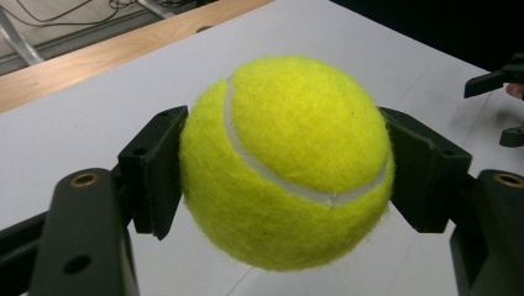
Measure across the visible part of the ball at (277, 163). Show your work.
Physical size ≈ 5.2 cm
Opposite edges: (182, 173), (390, 153)
Apparent size = √((390 - 182)² + (173 - 153)²) = 209 px
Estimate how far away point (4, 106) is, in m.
0.32
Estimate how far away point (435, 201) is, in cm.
7.5
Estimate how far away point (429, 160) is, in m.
0.07
